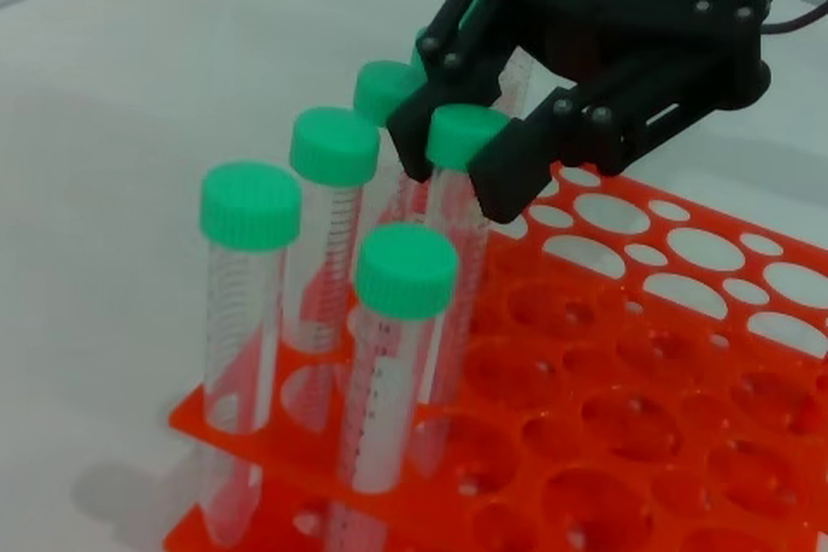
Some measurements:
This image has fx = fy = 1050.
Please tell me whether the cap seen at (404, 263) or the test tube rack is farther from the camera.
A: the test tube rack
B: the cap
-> A
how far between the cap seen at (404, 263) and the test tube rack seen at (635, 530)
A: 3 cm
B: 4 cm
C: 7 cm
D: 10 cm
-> D
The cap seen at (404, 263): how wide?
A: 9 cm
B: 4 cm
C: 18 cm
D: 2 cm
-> D
